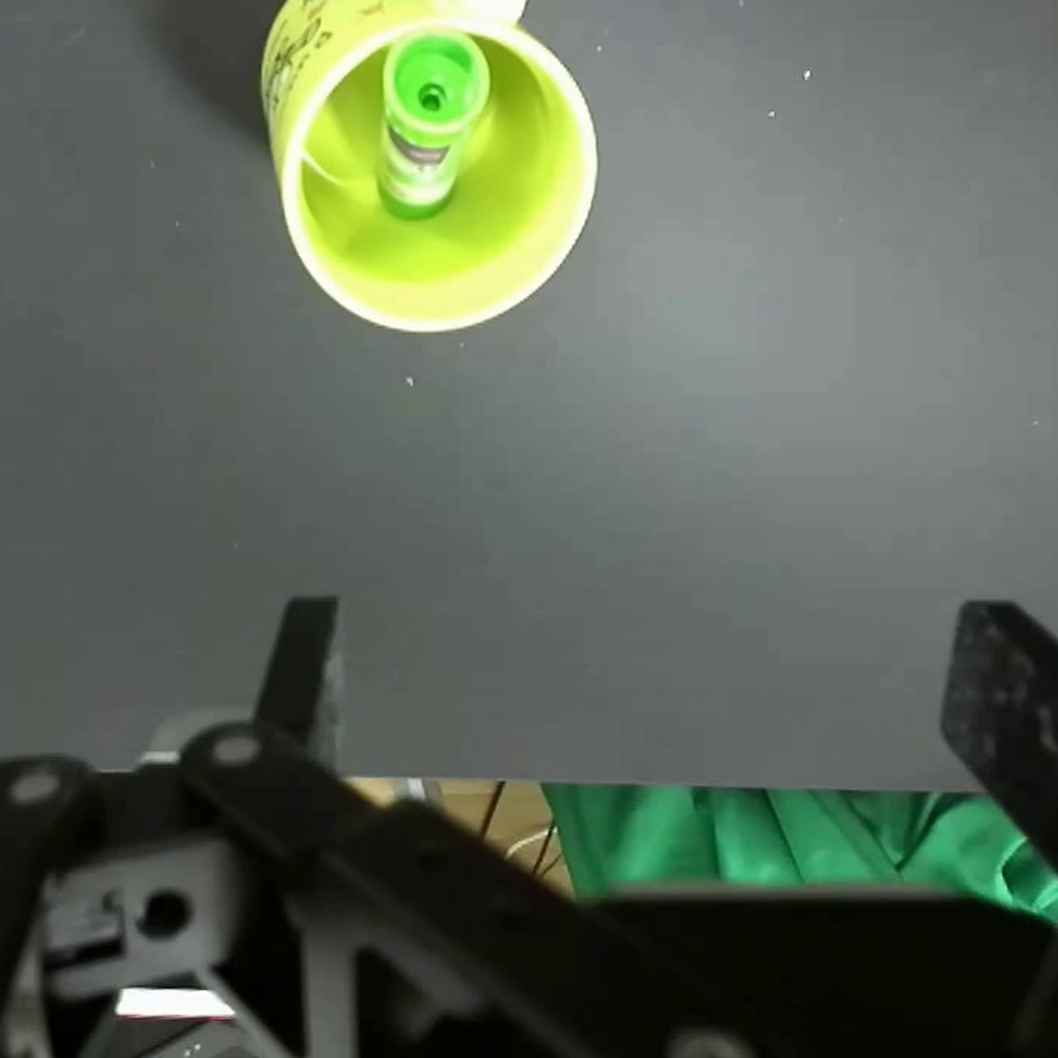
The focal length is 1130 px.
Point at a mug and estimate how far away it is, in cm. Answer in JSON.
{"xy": [458, 290], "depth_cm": 33.9}
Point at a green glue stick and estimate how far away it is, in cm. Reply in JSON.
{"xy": [420, 156], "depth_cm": 30.8}
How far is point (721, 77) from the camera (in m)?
0.403
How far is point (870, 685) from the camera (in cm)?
62.5
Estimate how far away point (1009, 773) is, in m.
0.143
